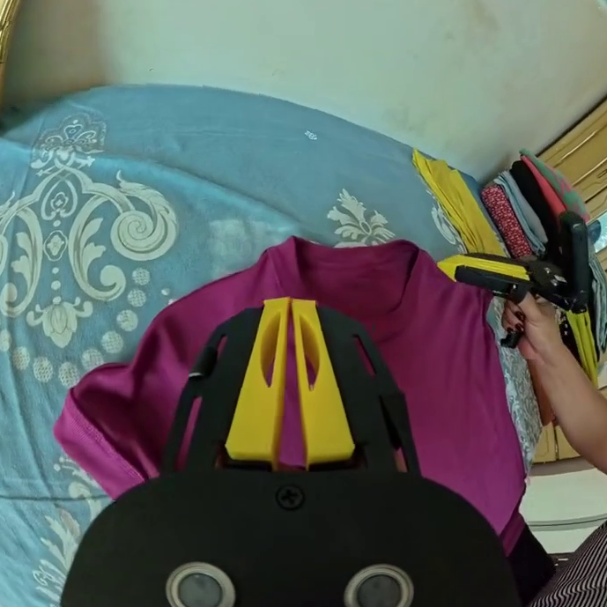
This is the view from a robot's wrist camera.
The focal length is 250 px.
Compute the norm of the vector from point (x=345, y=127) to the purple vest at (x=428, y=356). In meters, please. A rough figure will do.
0.67 meters
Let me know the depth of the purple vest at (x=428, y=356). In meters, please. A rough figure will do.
0.41 meters
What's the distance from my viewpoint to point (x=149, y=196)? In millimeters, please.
281 millimeters
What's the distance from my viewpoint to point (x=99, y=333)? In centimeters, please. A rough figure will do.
20 centimeters
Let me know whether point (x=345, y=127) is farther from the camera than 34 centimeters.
yes
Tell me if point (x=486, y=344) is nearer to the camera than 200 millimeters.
no
